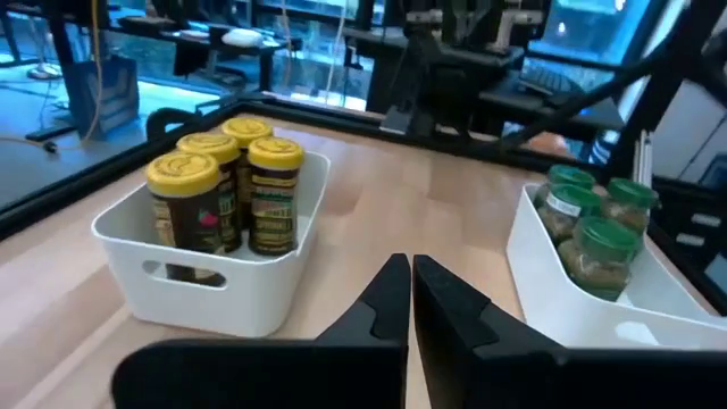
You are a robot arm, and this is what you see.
Checking: how far is the spot at column 78, row 133 from my camera right now? Round it. -> around 256 centimeters
Estimate depth: the spot at column 662, row 76. Round it. -> around 58 centimeters
Depth of the spot at column 395, row 94 from the viewer? Round it. -> around 101 centimeters
Which one is more distant from the lens: the spot at column 373, row 60 or the spot at column 624, row 255? -> the spot at column 373, row 60
Let me know the depth of the spot at column 108, row 42. Round it. -> around 254 centimeters
Between the spot at column 78, row 133 and the spot at column 373, row 60, what's the distance? Round it. -> around 248 centimeters
Q: distance between the spot at column 442, row 353 and the spot at column 662, row 76? Round it. -> around 72 centimeters
Depth of the spot at column 442, row 353 from the viewer? Round it. -> around 7 centimeters
